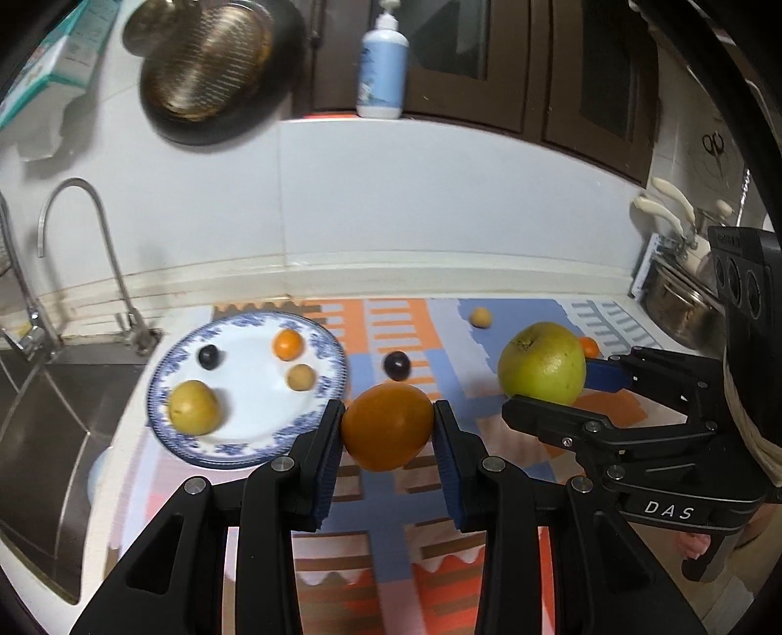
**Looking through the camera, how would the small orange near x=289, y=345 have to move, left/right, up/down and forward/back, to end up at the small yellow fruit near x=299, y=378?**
right by 21 mm, down by 30 mm, back by 32 mm

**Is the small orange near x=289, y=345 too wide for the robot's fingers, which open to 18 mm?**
yes

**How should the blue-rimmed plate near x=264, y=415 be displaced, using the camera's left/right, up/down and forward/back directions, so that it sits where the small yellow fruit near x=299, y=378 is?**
right by 31 mm, up by 33 mm, forward by 18 mm

